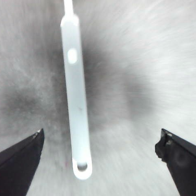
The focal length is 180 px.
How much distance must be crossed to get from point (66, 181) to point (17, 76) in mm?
122

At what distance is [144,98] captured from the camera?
0.721ft

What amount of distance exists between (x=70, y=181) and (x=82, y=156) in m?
0.030

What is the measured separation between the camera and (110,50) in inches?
8.81

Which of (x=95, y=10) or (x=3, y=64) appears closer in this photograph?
(x=3, y=64)

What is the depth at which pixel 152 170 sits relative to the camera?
0.207 meters

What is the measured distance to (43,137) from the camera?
0.129 metres

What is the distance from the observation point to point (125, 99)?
0.216 m

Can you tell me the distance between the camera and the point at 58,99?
0.204m

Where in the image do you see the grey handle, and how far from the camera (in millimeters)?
(76, 102), 189 millimeters

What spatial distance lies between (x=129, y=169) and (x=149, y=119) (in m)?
0.060

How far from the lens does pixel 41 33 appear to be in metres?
0.214

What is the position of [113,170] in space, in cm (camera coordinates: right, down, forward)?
(1.7, 7.8, 20.0)

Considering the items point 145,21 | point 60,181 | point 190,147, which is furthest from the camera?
point 145,21

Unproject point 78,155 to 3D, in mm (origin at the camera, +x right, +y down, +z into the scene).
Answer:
(-19, 58, 188)

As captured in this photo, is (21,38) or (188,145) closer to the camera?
(188,145)

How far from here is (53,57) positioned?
21.1cm

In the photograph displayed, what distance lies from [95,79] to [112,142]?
74mm
